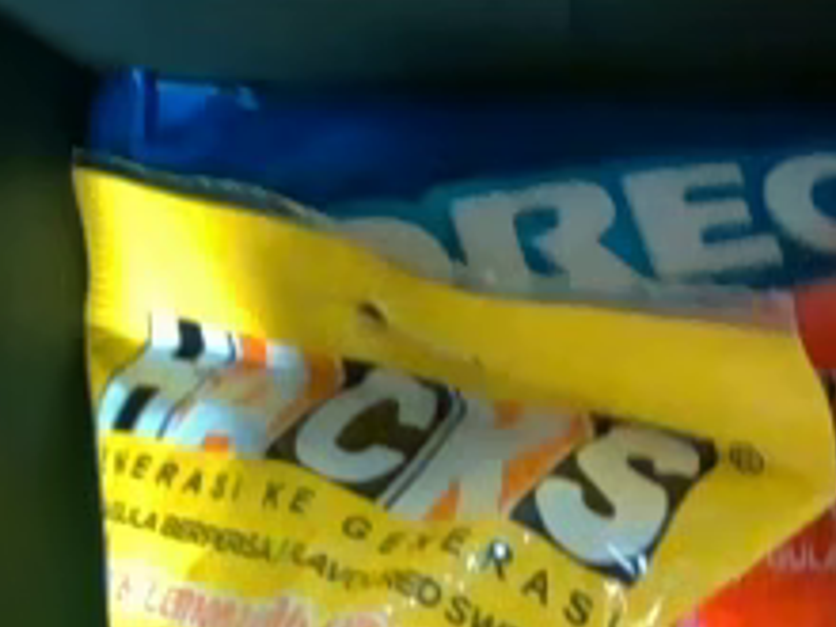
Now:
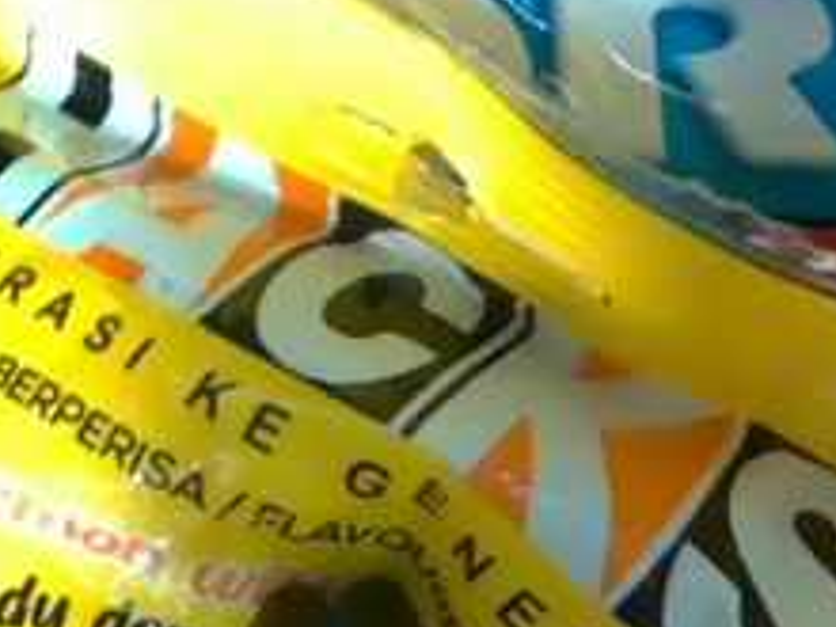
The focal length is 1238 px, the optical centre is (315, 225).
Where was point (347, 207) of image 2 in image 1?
[347, 365]
